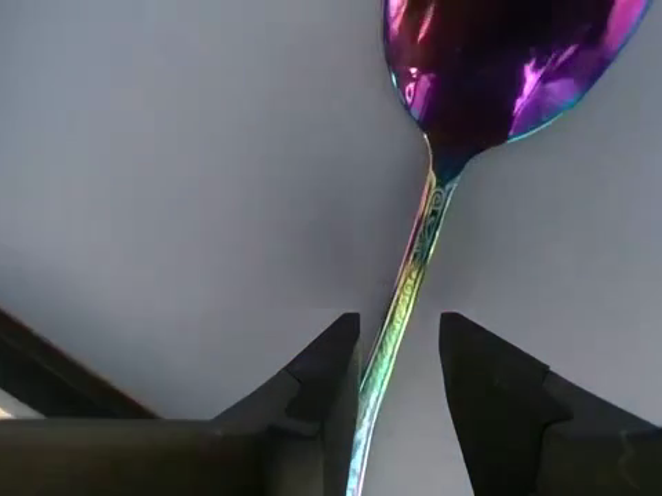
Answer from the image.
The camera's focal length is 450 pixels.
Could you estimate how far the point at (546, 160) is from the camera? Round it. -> I'd estimate 10 cm.
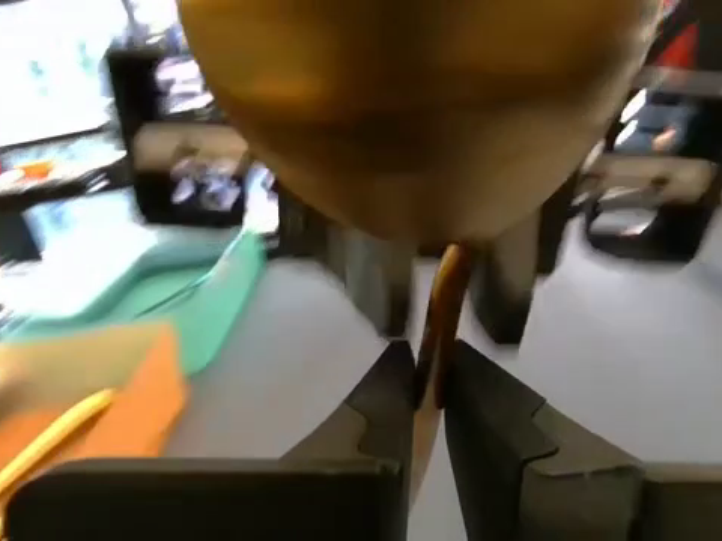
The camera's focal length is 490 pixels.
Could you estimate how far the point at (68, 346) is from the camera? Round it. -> I'd estimate 41 cm.
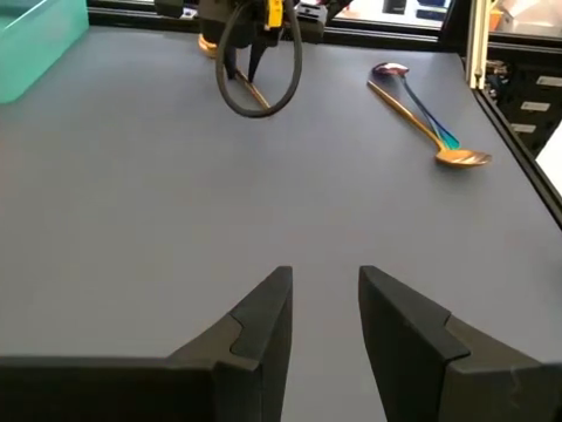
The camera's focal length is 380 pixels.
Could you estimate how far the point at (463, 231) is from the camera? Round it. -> I'd estimate 32 cm.
